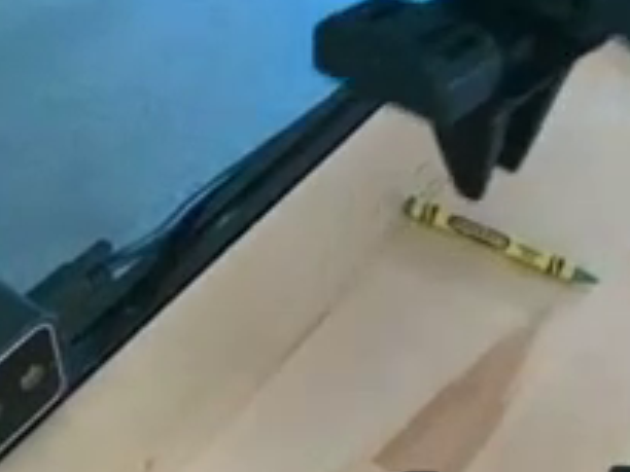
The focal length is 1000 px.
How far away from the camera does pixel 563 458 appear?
1.263 feet

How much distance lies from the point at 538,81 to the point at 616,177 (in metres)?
0.14

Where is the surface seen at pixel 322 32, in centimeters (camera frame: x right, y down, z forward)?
(0.4, -6.5, 33.0)

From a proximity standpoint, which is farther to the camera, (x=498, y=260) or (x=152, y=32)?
(x=152, y=32)

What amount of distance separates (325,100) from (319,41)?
161 mm

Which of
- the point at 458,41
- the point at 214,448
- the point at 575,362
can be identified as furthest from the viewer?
the point at 575,362

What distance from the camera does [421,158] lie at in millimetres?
478

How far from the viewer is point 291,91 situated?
1.76 meters

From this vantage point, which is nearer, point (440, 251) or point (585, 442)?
point (585, 442)

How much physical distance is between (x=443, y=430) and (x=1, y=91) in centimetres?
140.7

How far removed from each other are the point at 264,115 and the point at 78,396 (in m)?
1.36

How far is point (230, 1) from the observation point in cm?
188.1

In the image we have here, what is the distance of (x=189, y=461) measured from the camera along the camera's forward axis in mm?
361

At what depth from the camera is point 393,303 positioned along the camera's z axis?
0.42 metres

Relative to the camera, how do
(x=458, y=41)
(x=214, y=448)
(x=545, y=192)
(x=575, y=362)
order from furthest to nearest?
(x=545, y=192), (x=575, y=362), (x=214, y=448), (x=458, y=41)

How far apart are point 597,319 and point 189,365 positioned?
179mm

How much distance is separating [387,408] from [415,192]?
117mm

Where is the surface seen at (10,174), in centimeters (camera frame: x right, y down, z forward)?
(-44.2, -8.6, 154.8)

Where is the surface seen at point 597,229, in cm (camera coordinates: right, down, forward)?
(13.5, -0.3, 46.8)

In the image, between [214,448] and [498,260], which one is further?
[498,260]

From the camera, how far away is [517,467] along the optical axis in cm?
38.0

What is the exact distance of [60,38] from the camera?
1.75 m

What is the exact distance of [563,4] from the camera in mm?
342
